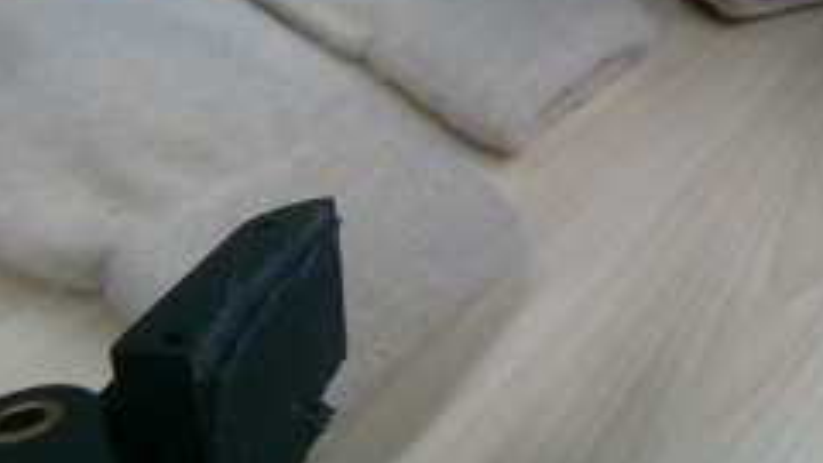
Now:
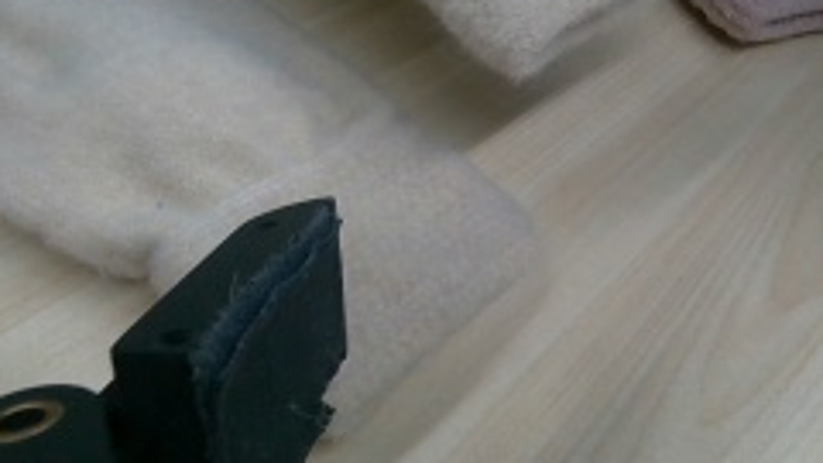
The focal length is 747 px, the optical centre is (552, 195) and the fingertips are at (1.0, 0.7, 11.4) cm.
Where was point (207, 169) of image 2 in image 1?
[165, 171]
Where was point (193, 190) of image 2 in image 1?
[150, 194]
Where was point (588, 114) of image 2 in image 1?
[573, 99]
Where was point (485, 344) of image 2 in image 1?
[469, 347]
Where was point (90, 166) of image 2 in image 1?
[38, 171]
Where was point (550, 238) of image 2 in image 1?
[536, 231]
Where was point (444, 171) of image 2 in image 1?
[422, 164]
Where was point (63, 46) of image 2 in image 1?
[7, 42]
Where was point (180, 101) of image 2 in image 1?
[133, 97]
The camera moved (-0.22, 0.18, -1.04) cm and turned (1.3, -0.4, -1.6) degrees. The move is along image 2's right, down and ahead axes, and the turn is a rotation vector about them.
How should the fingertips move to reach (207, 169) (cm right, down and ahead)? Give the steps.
In image 1: (165, 171)
Lens distortion: small
With the camera's turn undone = (165, 171) rotated by (-1.3, 0.4, 1.6) degrees = (172, 177)
Disparity in x = 172 - 207 = -35 px
Pixels from centre = 172 - 552 = -380 px
Depth = (focal length · move right - pixels from centre · move ahead) / disparity = (747 · (-0.22) - (-380) · (-1.04)) / (-35) = (-164.34 - 395.2) / (-35) = -559.54 / (-35) = 16.0 cm
Right of the camera = (x - centre x) · depth / focal length = (207 - 552) · 16.0 / 747 = -7.4 cm
Down from the camera = (y - centre y) · depth / focal length = (169 - 195) · 16.0 / 747 = -0.6 cm
Offset = (right, down, depth) - fingertips = (-7.4, -0.6, 16.0) - (1.0, 0.7, 11.4) = (-8.4, -1.3, 4.6) cm
Between the fingers? no
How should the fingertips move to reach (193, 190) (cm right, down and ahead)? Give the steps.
In image 1: (150, 194)
Lens distortion: small
With the camera's turn undone = (150, 194) rotated by (-1.3, 0.4, 1.6) degrees = (157, 200)
Disparity in x = 157 - 193 = -36 px
Pixels from centre = 157 - 552 = -395 px
Depth = (focal length · move right - pixels from centre · move ahead) / disparity = (747 · (-0.22) - (-395) · (-1.04)) / (-36) = (-164.34 - 410.8) / (-36) = -575.14 / (-36) = 16.0 cm
Right of the camera = (x - centre x) · depth / focal length = (193 - 552) · 16.0 / 747 = -7.7 cm
Down from the camera = (y - centre y) · depth / focal length = (190 - 195) · 16.0 / 747 = -0.1 cm
Offset = (right, down, depth) - fingertips = (-7.7, -0.1, 16.0) - (1.0, 0.7, 11.4) = (-8.7, -0.8, 4.6) cm
Between the fingers? no
